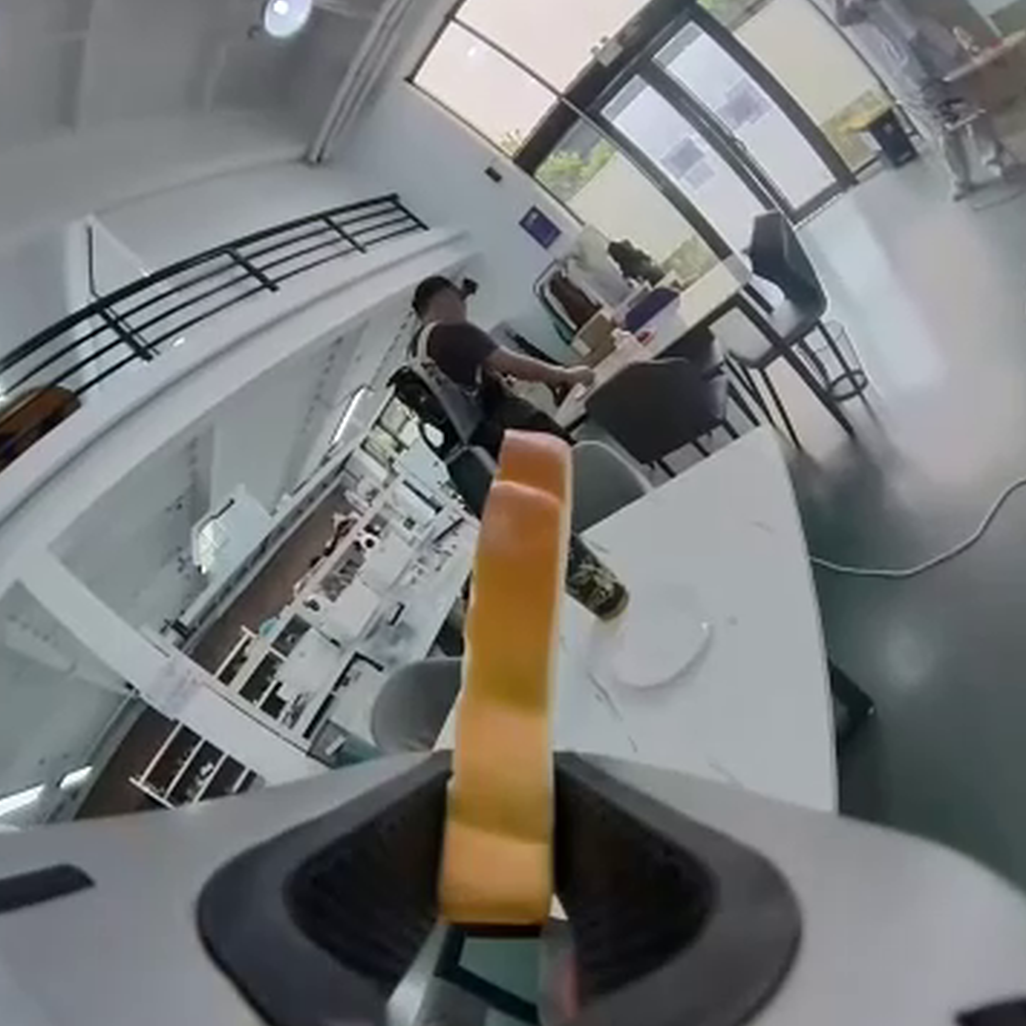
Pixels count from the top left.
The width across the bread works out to 0.022 metres.
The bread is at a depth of 0.101 metres.
